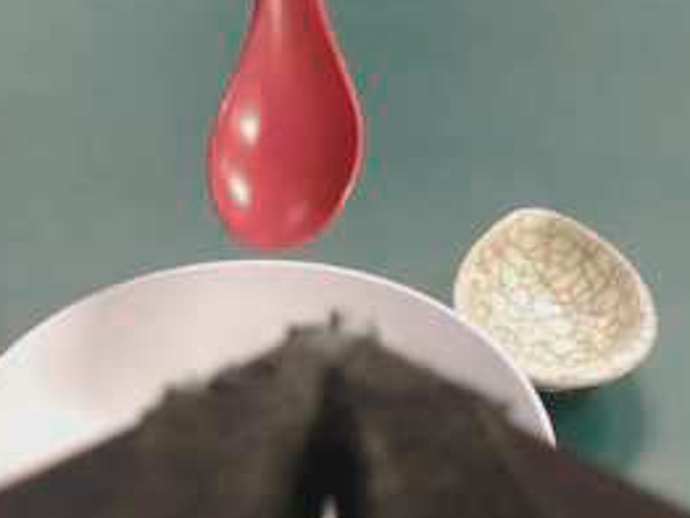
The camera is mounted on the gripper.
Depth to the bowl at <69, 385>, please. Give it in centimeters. approx. 46.9 centimeters
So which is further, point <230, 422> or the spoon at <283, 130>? the spoon at <283, 130>
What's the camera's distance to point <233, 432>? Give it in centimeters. approx. 8.7 centimeters
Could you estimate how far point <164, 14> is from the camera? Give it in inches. approx. 26.3 inches
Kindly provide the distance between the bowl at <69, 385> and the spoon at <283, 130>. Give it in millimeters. approx. 229 millimeters
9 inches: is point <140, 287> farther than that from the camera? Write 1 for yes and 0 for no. 1
